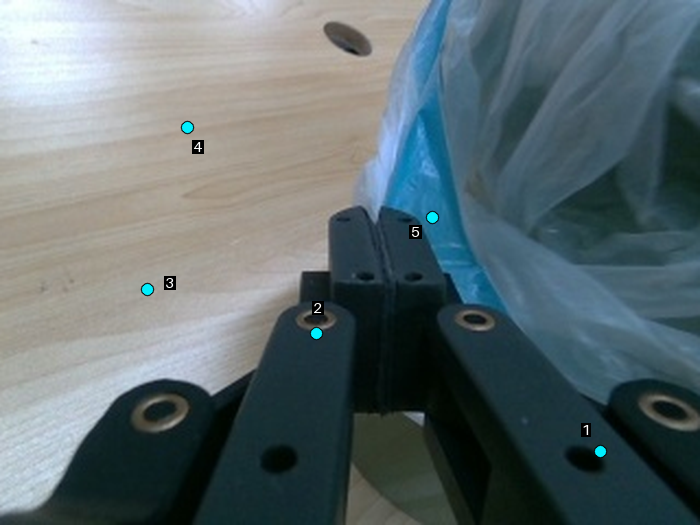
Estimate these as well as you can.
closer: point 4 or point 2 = point 2
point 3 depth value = 21.9 cm
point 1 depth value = 5.3 cm
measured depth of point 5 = 16.5 cm
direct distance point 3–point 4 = 11.6 cm
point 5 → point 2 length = 9.9 cm
